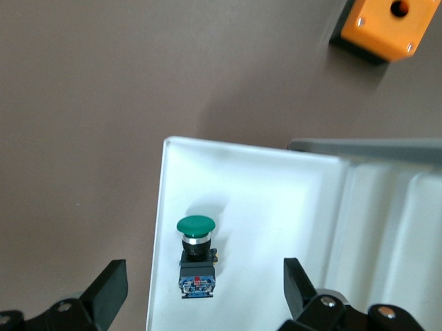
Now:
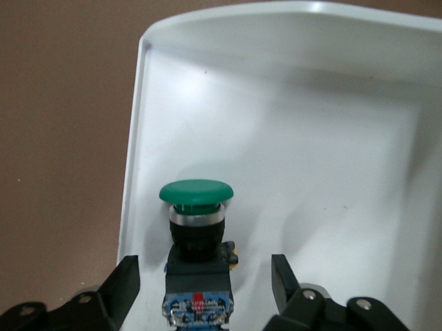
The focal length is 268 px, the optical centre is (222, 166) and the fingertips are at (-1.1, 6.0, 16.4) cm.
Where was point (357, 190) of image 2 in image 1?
[286, 222]
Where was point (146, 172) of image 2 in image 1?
[167, 211]
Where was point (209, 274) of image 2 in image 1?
[202, 267]
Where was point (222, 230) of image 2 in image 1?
[210, 244]
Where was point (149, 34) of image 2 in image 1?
[169, 139]
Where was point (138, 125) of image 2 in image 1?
[164, 185]
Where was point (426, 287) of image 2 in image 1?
[325, 272]
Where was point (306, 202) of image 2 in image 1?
[258, 227]
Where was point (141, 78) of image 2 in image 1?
[165, 160]
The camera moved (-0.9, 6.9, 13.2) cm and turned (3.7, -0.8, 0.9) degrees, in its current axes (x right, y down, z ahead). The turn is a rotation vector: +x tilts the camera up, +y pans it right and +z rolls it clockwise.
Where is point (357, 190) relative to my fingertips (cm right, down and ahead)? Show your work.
Match in image 1: (286, 222)
Lens distortion: small
Without the rotation = (286, 222) rotated by (-3.7, 0.8, -0.9) degrees = (292, 239)
Parallax in x = 292 − 357 = -65 px
Pixels from centre = 292 − 222 = 70 px
Depth = (focal length × move right − pixels from centre × move ahead) ÷ parallax = (268 × (-0.9) − 70 × 13.2) ÷ (-65) = (-241.2 − 924) ÷ (-65) = -1165.2 ÷ (-65) = 17.9 cm
Right of the camera = (x − centre x) × depth ÷ focal length = (357 − 222) × 17.9 ÷ 268 = 9.0 cm
Down from the camera = (y − centre y) × depth ÷ focal length = (190 − 166) × 17.9 ÷ 268 = 1.6 cm
From the fingertips = (right, down, depth) − fingertips = (9.0, 1.6, 17.9) − (-1.1, 6.0, 16.4) = (10.1, -4.4, 1.5) cm
Would the fingertips close on that exact spot? no
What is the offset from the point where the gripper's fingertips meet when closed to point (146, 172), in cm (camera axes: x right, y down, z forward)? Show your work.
Match in image 1: (167, 211)
Lens distortion: small
Without the rotation = (167, 211) rotated by (-3.7, 0.8, -0.9) degrees = (171, 230)
Parallax in y = 230 − 172 = 58 px
Pixels from centre = 230 − 166 = 64 px
Depth = (focal length × move down − pixels from centre × move ahead) ÷ parallax = (268 × 6.9 − 64 × 13.2) ÷ 58 = (1849.2 − 844.8) ÷ 58 = 1004.4 ÷ 58 = 17.3 cm
Right of the camera = (x − centre x) × depth ÷ focal length = (146 − 222) × 17.3 ÷ 268 = -4.9 cm
Down from the camera = (y − centre y) × depth ÷ focal length = (172 − 166) × 17.3 ÷ 268 = 0.4 cm
From the fingertips = (right, down, depth) − fingertips = (-4.9, 0.4, 17.3) − (-1.1, 6.0, 16.4) = (-3.8, -5.6, 0.9) cm
Would the fingertips close on that exact spot? no
